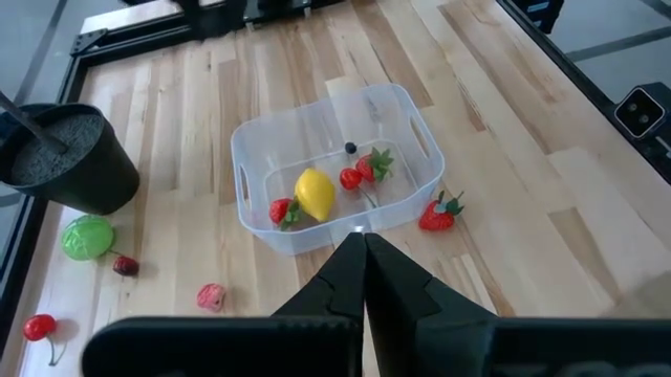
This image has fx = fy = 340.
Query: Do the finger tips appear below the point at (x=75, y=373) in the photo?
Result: no
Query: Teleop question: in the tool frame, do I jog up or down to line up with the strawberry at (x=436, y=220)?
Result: down
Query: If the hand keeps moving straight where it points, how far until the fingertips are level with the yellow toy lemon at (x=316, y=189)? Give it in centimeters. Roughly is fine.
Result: 24cm
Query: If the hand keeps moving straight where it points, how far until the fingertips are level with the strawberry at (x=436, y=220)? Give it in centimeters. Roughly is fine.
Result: 22cm
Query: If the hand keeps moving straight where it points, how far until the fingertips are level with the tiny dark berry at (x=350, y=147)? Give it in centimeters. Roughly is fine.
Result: 31cm
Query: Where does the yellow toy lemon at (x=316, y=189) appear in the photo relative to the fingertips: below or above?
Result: above
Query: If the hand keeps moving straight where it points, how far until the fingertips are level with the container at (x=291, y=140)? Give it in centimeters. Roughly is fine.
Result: 34cm
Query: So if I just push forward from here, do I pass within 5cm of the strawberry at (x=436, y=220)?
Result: no
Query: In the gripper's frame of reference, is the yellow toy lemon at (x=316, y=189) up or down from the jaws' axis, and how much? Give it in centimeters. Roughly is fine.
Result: 6cm down
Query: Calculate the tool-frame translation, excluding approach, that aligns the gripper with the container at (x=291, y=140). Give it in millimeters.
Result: 71mm left and 33mm down
